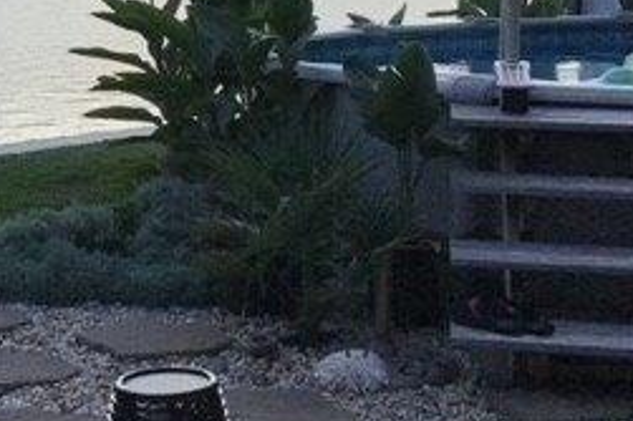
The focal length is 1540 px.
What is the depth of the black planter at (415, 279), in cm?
543.0
